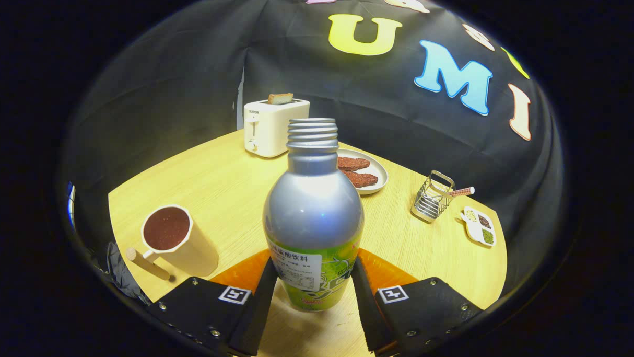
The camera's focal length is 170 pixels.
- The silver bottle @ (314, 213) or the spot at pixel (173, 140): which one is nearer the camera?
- The silver bottle @ (314, 213)
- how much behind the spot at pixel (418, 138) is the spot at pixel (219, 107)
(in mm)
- About 280 mm
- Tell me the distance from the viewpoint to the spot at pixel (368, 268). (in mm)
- About 103 mm
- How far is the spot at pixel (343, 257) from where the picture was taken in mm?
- About 91 mm
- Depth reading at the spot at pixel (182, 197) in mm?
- About 306 mm
